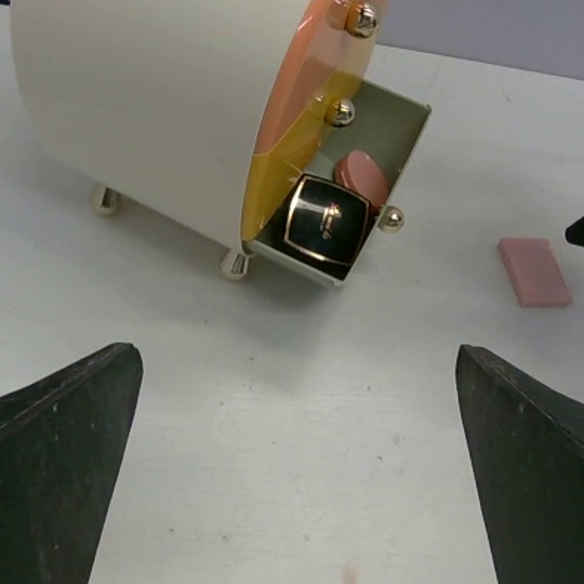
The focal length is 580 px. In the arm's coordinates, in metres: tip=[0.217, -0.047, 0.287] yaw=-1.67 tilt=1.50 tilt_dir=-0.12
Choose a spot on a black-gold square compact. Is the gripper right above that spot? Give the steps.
Black-gold square compact: pixel (322, 226)
Spot straight below the gripper: (207, 560)
Error right in the image ~ 0.056 m
Error up in the image ~ 0.227 m
Image right, in the arm's axes = (cos(yaw), sin(yaw)) = (cos(-1.67), sin(-1.67)) = (-0.099, -0.995)
Image up, in the arm's axes = (-sin(yaw), cos(yaw)) = (0.995, -0.099)
Move = error right * image right + error up * image up = 0.056 * (-0.099, -0.995) + 0.227 * (0.995, -0.099) = (0.220, -0.078) m
New position = tip + move = (0.217, -0.047) + (0.220, -0.078) = (0.437, -0.125) m
Distance to move = sqrt(0.220**2 + (-0.078)**2) = 0.233 m
Lined up (within 0.02 m)? 0.233 >= 0.02, so no
